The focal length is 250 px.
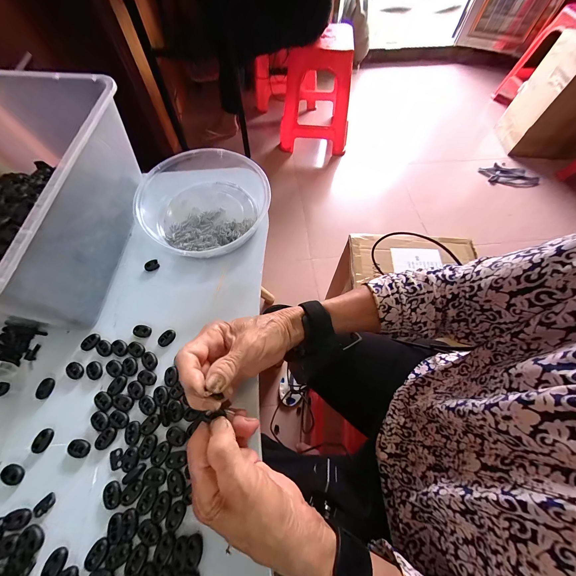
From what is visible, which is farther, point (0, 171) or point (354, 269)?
point (354, 269)

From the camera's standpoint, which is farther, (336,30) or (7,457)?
(336,30)

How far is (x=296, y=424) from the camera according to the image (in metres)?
0.886

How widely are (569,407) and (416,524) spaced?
221 mm

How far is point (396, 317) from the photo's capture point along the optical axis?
0.316 meters

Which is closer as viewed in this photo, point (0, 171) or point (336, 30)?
point (0, 171)

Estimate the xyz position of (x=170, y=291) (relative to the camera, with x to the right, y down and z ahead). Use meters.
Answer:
(-0.158, 0.004, 0.342)

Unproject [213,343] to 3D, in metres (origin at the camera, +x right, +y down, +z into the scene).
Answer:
(-0.071, 0.053, 0.242)

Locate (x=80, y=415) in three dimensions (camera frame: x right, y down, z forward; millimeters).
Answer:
(-224, 138, 275)

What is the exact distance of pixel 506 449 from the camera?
0.700 feet

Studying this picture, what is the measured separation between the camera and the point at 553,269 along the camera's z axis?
0.217m

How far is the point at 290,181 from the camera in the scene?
1.620 meters

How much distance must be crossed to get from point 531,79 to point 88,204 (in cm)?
239.8

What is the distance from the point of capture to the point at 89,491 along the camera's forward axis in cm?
24.6

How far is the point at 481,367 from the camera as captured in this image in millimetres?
298

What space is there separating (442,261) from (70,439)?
2.581ft

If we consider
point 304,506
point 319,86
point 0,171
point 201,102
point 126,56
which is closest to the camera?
point 304,506

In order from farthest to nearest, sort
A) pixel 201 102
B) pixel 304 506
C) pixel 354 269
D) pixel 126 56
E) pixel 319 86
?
pixel 319 86
pixel 201 102
pixel 126 56
pixel 354 269
pixel 304 506

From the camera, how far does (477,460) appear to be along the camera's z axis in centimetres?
23.3

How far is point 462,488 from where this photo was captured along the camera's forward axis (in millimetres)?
230

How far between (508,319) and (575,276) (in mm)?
70

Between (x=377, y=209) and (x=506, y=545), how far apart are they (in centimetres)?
175.1

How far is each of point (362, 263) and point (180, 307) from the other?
0.469 meters
